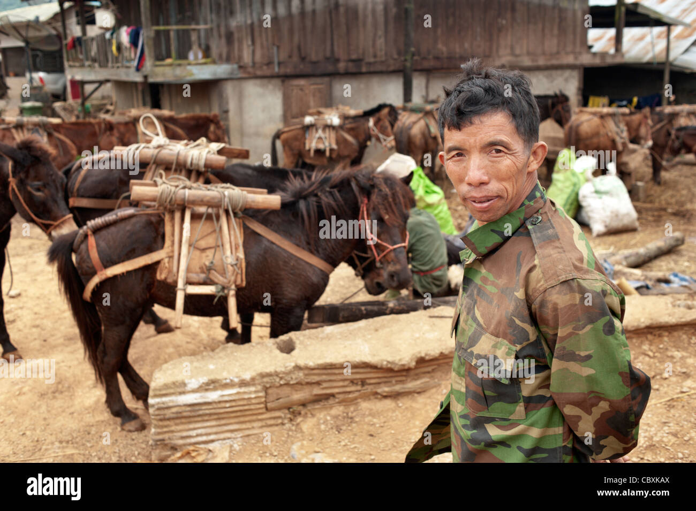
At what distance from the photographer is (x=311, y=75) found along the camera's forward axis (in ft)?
43.2

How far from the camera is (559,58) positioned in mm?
13250

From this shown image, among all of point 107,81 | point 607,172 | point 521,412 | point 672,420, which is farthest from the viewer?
point 107,81

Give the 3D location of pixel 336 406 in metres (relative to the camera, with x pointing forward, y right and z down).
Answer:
(3.71, -0.08, 1.07)

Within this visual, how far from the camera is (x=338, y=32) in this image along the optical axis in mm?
13039

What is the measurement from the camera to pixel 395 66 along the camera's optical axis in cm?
1297

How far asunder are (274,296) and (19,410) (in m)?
2.25

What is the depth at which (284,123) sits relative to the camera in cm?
1309

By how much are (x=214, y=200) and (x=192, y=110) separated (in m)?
11.2

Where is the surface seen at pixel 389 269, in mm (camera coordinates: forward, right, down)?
(4059, 319, 107)

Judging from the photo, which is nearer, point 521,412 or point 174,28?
point 521,412

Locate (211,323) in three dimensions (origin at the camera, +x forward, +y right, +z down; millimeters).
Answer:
(5777, -1499, 745)

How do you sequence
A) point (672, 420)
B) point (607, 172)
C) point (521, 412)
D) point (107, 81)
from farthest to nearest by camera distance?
point (107, 81)
point (607, 172)
point (672, 420)
point (521, 412)

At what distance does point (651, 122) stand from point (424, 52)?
18.1 feet

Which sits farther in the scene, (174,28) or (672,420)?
(174,28)

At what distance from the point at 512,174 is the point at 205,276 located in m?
2.65

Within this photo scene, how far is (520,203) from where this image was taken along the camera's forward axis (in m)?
1.50

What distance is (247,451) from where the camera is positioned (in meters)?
3.44

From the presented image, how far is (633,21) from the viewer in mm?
15219

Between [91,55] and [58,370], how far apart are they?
1265cm

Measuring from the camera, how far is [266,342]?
12.6 ft

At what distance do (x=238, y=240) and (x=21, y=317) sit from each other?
388cm
